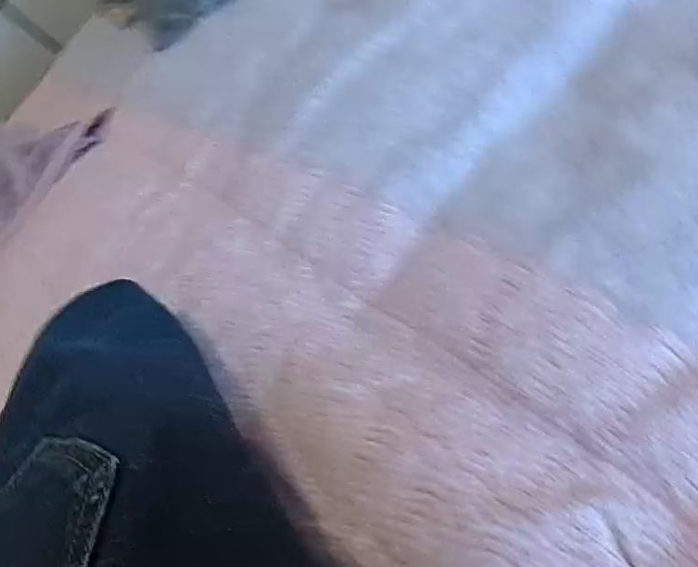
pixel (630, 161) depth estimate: 24.9 cm
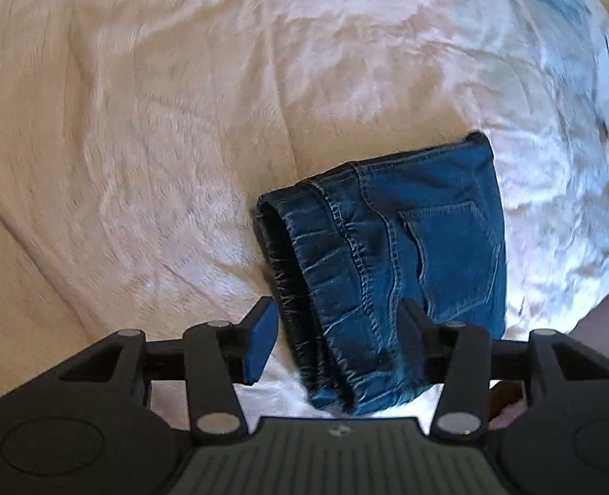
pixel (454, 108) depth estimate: 51.5 cm
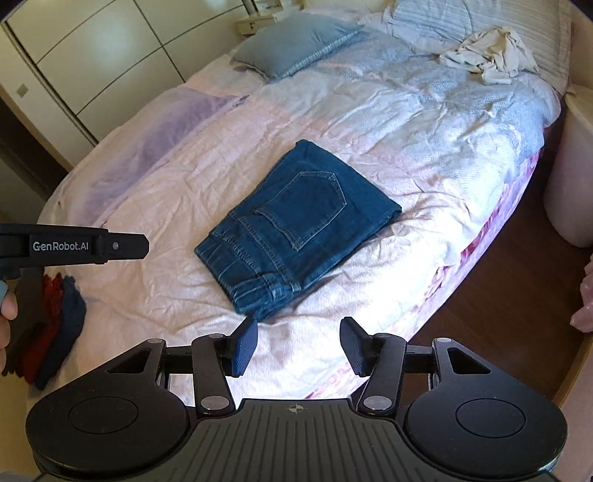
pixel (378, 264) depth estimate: 40.0 cm
